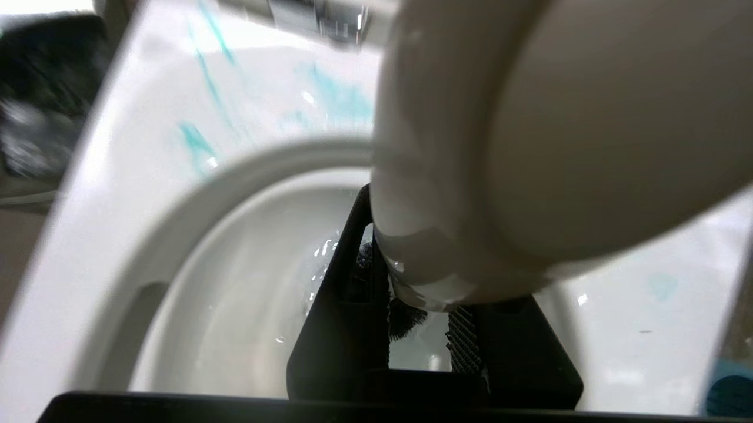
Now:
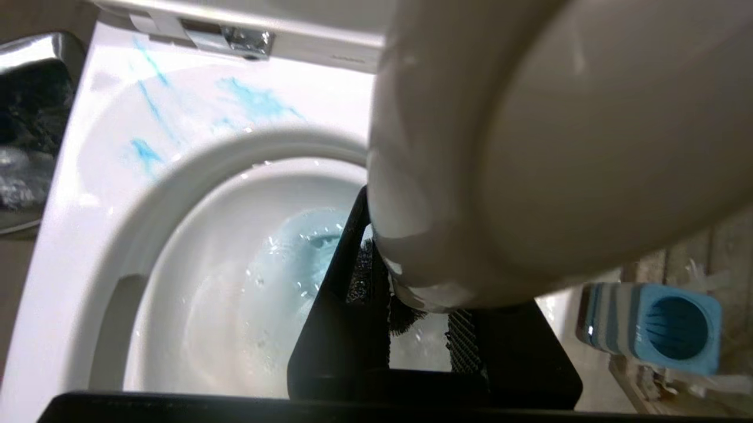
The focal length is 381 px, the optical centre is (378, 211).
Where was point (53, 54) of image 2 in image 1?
[92, 8]
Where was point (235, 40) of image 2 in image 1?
[326, 19]
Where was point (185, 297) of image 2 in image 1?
[206, 309]
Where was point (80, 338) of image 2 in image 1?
[85, 357]
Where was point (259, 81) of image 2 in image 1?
[346, 74]
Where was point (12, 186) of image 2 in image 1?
[24, 150]
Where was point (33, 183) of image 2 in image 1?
[48, 149]
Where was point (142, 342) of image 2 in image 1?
[152, 359]
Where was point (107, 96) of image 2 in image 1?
[158, 66]
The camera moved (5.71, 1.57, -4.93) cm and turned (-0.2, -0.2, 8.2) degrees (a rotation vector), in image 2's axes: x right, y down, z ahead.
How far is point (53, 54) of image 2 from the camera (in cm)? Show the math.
Match in image 1: (92, 8)
Lens distortion: small
Without the rotation = (92, 8) rotated by (0.2, 0.2, -8.2) degrees = (68, 50)
Parallax in x = 68 − 53 = 15 px
Pixels from centre = 68 − 378 = -310 px
Depth = (focal length × move right − pixels from centre × move ahead) ÷ parallax = (381 × 5.71 − (-310) × (-4.93)) ÷ 15 = (2175.51 − 1528.3) ÷ 15 = 647.21 ÷ 15 = 43.1 cm
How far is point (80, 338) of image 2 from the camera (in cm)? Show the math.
Match in image 1: (85, 357)
Lens distortion: small
Without the rotation = (85, 357) rotated by (0.2, 0.2, -8.2) degrees = (111, 395)
Parallax in y = 395 − 338 = 57 px
Pixels from centre = 395 − 211 = 184 px
Depth = (focal length × move down − pixels from centre × move ahead) ÷ parallax = (381 × 1.57 − 184 × (-4.93)) ÷ 57 = (598.17 − (-907.12)) ÷ 57 = 1505.29 ÷ 57 = 26.4 cm
